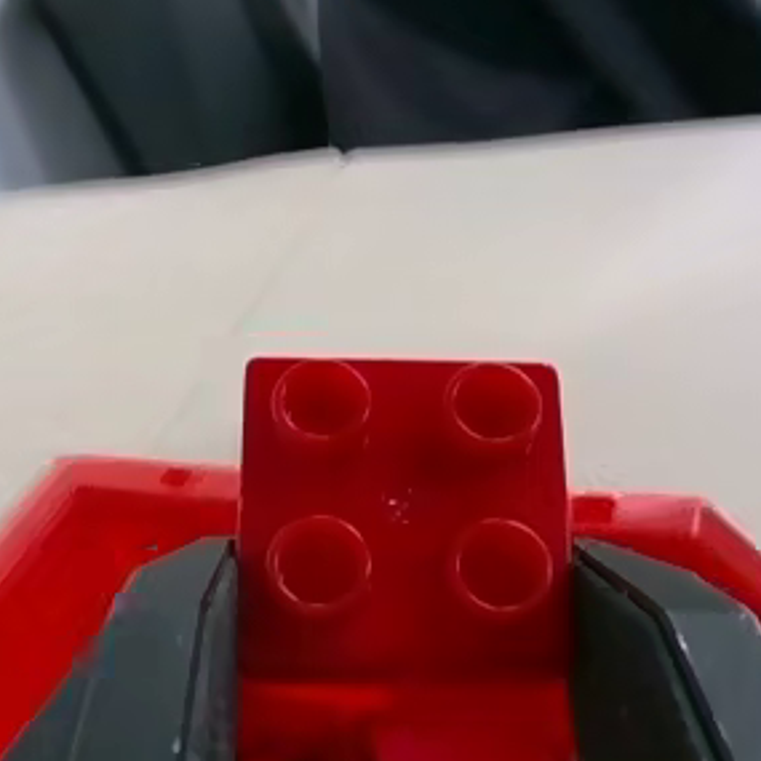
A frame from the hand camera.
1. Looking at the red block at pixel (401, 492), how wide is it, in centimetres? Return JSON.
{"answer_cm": 3.1}
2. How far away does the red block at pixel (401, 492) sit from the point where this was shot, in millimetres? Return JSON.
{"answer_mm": 100}
